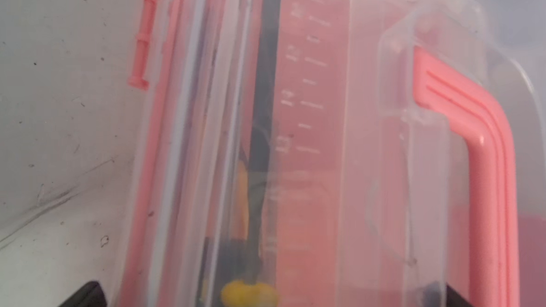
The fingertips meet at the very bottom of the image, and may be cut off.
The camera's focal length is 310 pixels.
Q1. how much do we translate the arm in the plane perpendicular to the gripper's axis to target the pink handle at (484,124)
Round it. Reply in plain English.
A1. 3 inches right and 2 inches up, roughly.

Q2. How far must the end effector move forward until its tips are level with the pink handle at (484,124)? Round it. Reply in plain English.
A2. Around 1 inch to go.

